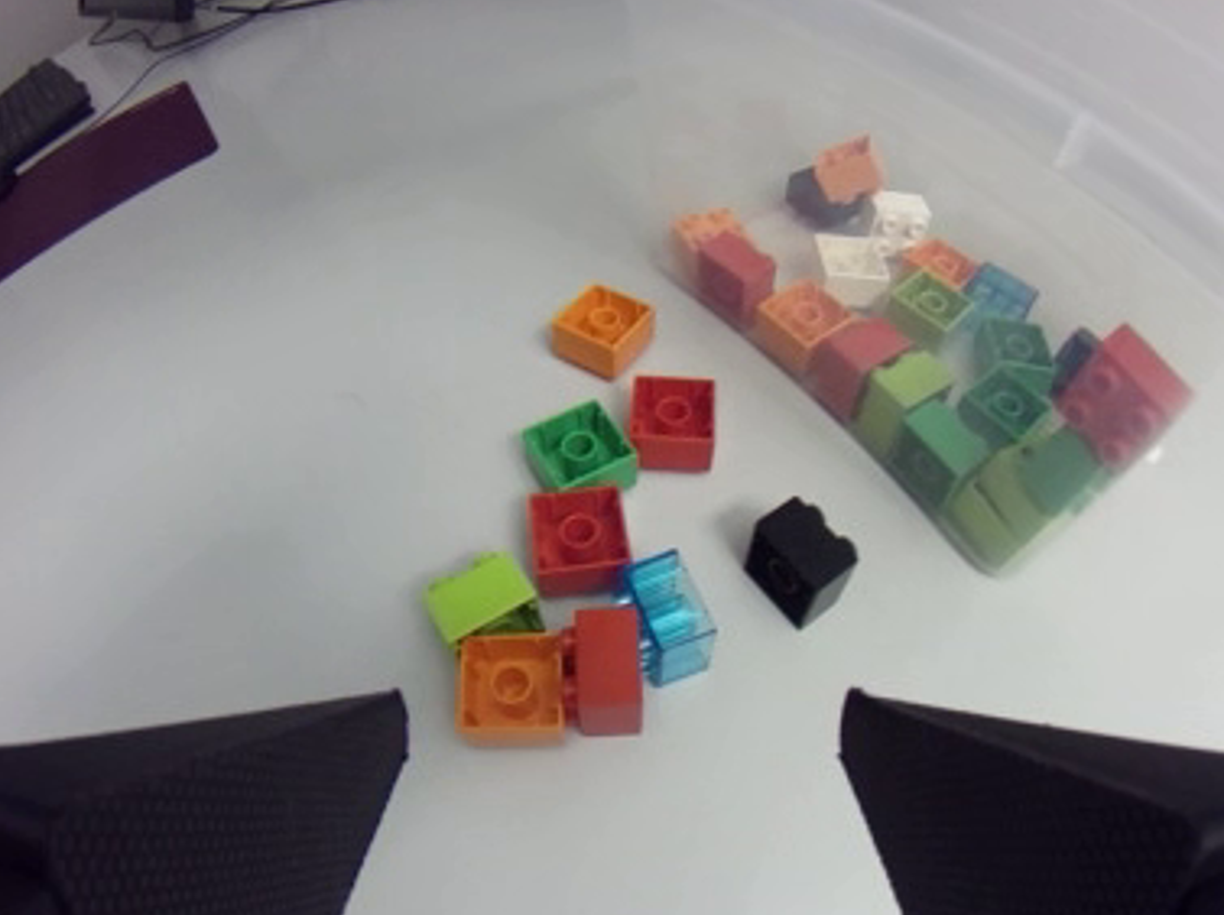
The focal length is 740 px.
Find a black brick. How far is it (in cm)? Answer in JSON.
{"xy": [800, 553], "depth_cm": 23.2}
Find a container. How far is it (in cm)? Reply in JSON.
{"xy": [1206, 176], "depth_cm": 21.0}
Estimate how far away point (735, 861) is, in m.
0.210
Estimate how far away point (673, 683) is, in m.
0.241
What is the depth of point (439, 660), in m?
0.245
